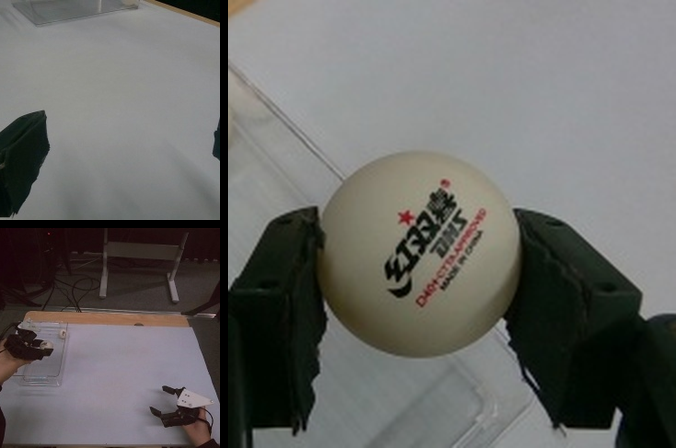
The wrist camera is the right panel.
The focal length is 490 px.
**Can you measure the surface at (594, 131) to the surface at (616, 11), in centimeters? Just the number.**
10.5

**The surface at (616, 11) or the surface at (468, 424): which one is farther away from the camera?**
surface at (616, 11)

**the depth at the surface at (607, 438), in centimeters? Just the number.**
25.7

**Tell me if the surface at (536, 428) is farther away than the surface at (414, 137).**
No.

